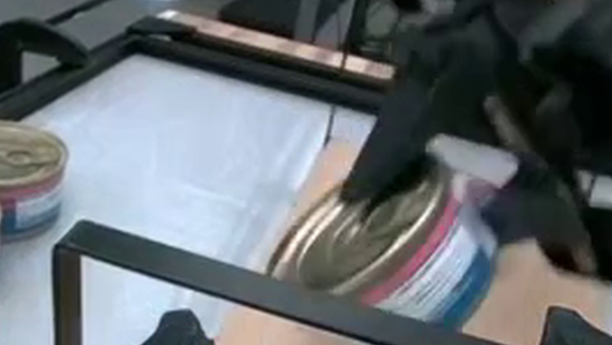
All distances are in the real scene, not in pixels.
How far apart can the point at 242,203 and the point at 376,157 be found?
0.287 m

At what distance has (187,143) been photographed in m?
0.671

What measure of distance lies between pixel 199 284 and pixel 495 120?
0.667 ft

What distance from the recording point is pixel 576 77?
1.005 feet

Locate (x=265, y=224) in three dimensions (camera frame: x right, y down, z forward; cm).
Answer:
(-3.1, 4.0, 56.8)

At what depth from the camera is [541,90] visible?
0.317 metres

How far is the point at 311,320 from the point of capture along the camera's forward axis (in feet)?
0.511

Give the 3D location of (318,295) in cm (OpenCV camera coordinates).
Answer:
(0.3, 2.7, 16.2)

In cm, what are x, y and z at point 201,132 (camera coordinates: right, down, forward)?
(-9.8, -3.6, 69.7)

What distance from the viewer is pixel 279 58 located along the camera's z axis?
0.890 m

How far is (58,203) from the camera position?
513mm

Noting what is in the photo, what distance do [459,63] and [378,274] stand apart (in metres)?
0.091

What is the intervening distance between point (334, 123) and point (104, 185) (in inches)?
10.97

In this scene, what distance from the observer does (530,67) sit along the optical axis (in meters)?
0.317

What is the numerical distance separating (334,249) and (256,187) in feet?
1.060

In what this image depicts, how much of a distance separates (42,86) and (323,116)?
27.9 cm

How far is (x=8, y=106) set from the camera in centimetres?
64.7

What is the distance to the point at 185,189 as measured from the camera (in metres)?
0.594
